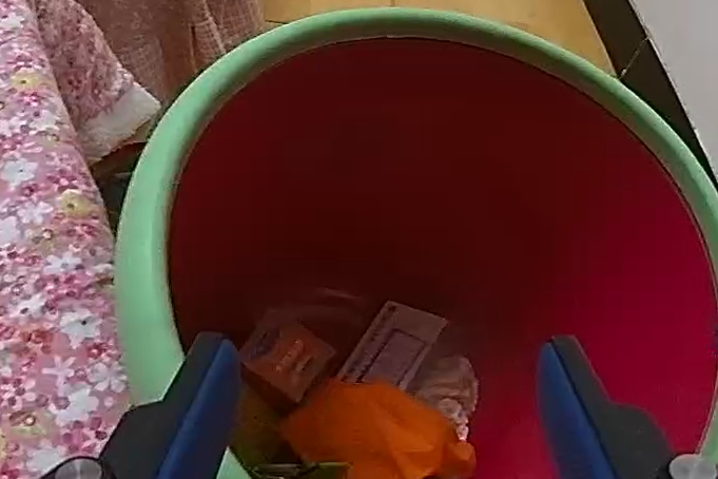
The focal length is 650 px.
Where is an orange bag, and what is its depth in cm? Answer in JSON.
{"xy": [379, 434], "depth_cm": 34.7}
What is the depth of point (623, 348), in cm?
30.4
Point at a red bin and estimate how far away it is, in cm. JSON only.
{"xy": [447, 244], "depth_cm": 38.6}
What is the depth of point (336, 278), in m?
0.409
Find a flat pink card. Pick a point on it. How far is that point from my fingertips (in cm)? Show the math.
Where the fingertips would meet: pixel (394, 350), depth: about 13.1 cm
Flat pink card: pixel (400, 344), depth: about 41.7 cm
Forward = object depth - fingertip depth = 41.7 - 13.1 = 28.6 cm
Right of the fingertips: about 0.3 cm
Down from the fingertips: about 7.2 cm
Total distance = sqrt(forward^2 + right^2 + down^2) = sqrt(28.6^2 + 0.3^2 + 7.2^2) = 29.5 cm
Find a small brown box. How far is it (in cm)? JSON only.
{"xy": [289, 357], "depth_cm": 38.1}
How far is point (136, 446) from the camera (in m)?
0.082
